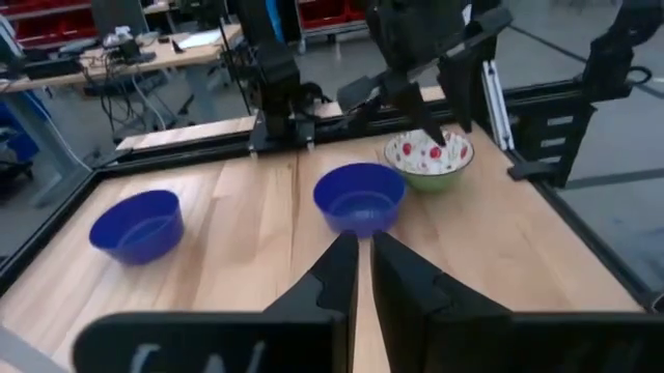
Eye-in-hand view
Query: how wide would u say the solid blue mini bowl seen at 143,222 is
a: 7.7 centimetres
b: 11.5 centimetres
Result: b
Query: How far into the scene is the solid blue mini bowl seen at 143,222, counting from the camera?
a: 244.5 centimetres
b: 51.1 centimetres
c: 23.4 centimetres
d: 111.8 centimetres
Result: b
